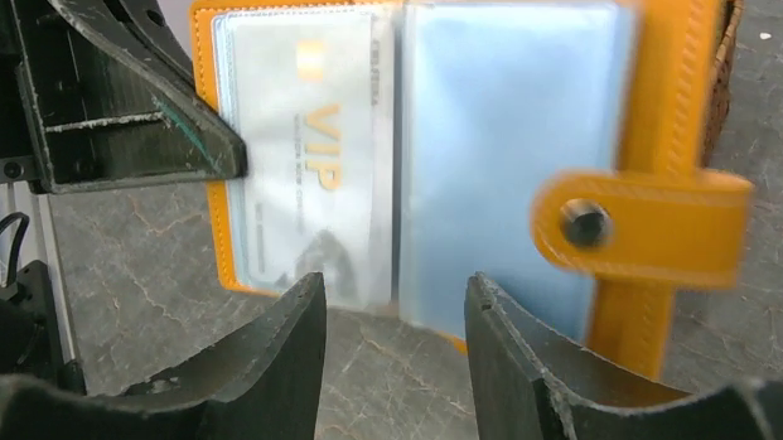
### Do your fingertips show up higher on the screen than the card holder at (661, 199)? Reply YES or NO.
NO.

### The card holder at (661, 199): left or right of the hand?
Right.

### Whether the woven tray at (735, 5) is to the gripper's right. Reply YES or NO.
YES.

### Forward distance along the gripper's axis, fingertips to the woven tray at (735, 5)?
~20.4 centimeters.

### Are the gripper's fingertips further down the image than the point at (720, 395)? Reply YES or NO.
NO.

